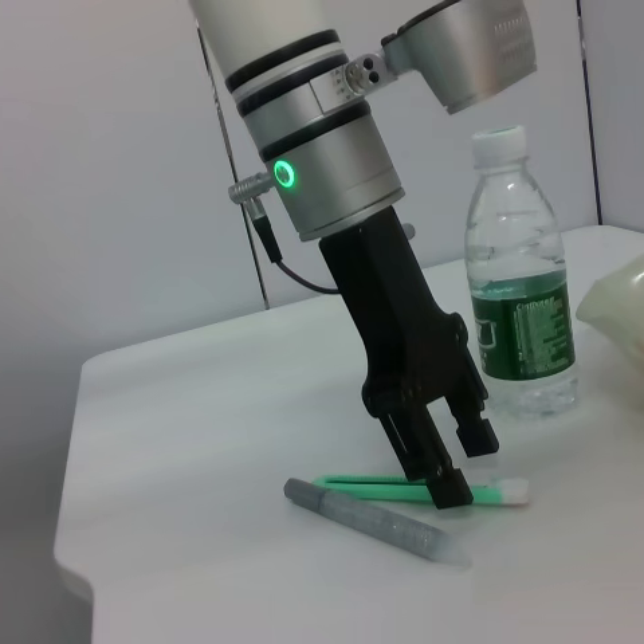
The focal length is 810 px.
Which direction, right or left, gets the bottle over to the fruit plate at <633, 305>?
Right.
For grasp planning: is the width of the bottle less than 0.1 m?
Yes.
